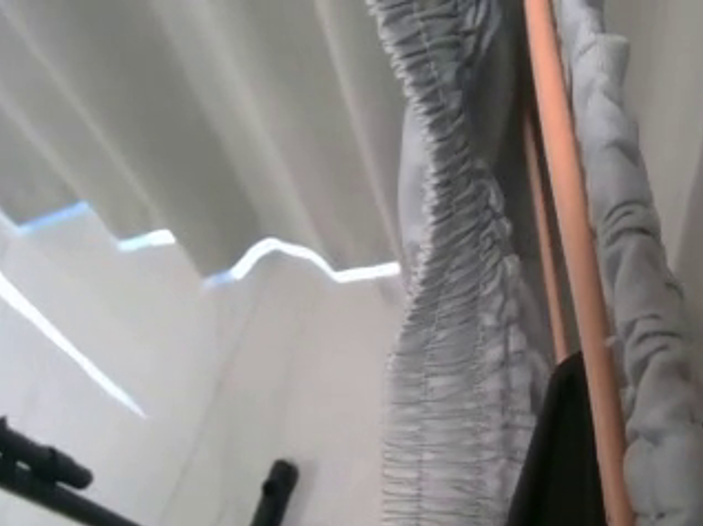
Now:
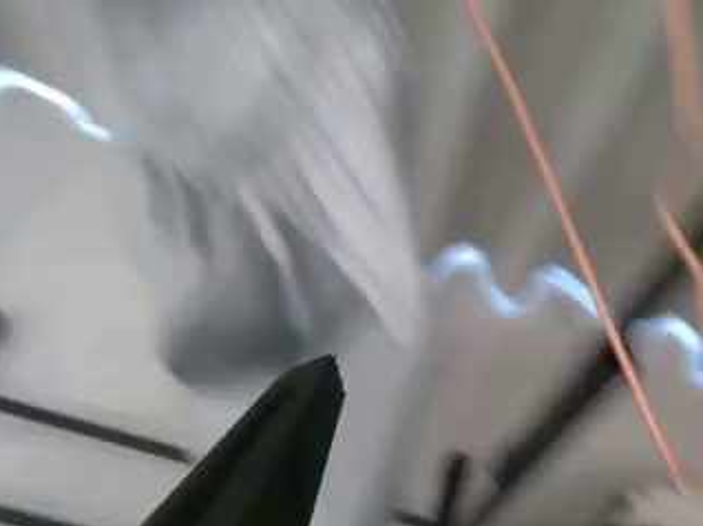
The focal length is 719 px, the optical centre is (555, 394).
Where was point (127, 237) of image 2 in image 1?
[381, 379]
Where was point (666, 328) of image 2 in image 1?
out of view
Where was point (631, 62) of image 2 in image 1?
out of view
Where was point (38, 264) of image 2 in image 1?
[316, 419]
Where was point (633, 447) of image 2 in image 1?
out of view
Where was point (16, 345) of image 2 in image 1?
[311, 499]
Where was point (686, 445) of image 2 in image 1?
out of view
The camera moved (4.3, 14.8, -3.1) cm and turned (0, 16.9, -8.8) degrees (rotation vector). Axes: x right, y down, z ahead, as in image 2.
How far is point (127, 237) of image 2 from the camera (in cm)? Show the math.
Same point in image 1: (381, 379)
Lens distortion: small
Without the rotation = (381, 379) rotated by (0, -16.9, 8.8) degrees = (138, 330)
Shift in y = 330 - 237 = 93 px
Pixels from centre = 330 - 394 = -64 px
Depth = (focal length * move down - pixels from centre * move ahead) / shift = (719 * 14.8 - (-64) * (-3.1)) / 93 = (10641.2 - 198.4) / 93 = 10442.8 / 93 = 112.3 cm
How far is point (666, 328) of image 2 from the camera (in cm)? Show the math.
Same point in image 1: out of view, so can't triangulate
Depth: about 142.7 cm
